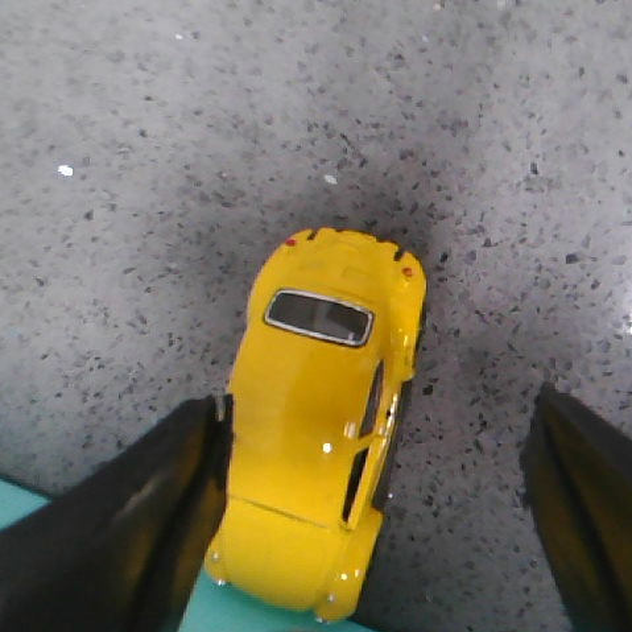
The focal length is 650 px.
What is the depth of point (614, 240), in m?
0.169
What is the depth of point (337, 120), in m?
0.184
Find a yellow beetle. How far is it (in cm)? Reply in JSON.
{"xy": [326, 355], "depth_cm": 15.0}
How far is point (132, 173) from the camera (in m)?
0.200
